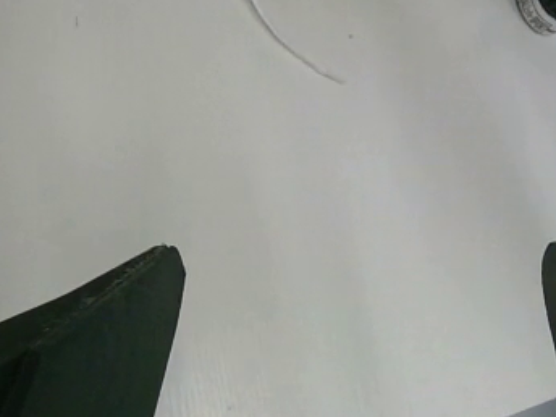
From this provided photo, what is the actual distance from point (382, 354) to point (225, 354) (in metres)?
0.11

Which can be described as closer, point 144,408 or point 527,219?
point 144,408

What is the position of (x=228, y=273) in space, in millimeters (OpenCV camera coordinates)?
(-27, 37, 364)

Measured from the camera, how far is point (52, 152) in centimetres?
33.6

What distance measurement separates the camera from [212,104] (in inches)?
15.39

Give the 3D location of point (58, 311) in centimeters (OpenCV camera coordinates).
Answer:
(-3.5, 1.6, 10.7)

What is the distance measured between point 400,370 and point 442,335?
46 mm

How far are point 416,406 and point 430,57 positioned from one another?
0.28 metres

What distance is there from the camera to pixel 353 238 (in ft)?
1.36

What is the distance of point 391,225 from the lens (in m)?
0.43

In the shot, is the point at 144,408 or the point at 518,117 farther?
the point at 518,117

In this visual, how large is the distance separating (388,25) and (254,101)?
0.15 meters

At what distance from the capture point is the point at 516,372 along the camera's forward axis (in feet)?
1.48

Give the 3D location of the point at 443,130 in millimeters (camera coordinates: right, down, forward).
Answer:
(132, -62, 489)

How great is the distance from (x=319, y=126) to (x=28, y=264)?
200mm

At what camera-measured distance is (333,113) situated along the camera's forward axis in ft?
1.43

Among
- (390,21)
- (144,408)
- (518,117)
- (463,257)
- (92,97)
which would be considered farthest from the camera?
(518,117)

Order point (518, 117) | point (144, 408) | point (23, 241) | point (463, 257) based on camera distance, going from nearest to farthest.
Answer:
point (144, 408) → point (23, 241) → point (463, 257) → point (518, 117)

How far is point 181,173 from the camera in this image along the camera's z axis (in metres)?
0.37

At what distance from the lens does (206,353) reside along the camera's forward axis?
0.34m

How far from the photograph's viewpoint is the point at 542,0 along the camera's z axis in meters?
0.57

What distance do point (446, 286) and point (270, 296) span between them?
142mm

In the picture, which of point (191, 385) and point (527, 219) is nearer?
point (191, 385)
